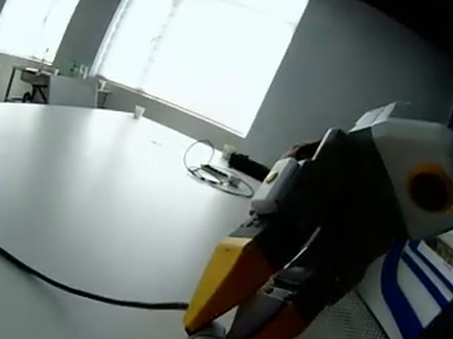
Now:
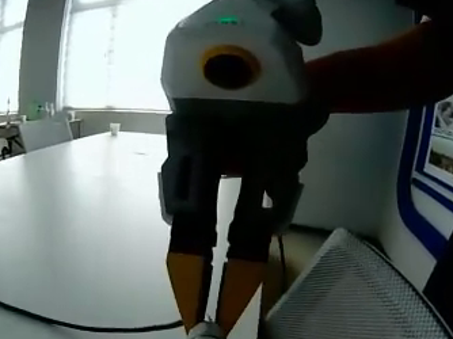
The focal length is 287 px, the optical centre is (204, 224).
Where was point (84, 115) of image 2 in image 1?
[114, 89]
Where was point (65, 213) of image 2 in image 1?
[70, 173]
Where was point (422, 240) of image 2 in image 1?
[396, 317]
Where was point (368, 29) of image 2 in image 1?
[408, 99]
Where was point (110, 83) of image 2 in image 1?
[148, 67]
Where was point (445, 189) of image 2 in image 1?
[432, 271]
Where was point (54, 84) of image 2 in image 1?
[96, 50]
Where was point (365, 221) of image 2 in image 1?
hidden
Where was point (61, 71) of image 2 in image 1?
[107, 39]
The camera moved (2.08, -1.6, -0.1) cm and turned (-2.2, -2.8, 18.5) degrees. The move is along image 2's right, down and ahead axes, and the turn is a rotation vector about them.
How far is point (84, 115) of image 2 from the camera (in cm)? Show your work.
Same point in image 1: (114, 89)
Lens distortion: too large to triangulate
Depth by eye: about 260.7 cm
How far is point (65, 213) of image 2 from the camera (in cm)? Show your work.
Same point in image 1: (70, 173)
Lens distortion: too large to triangulate
Depth by eye: about 63.7 cm
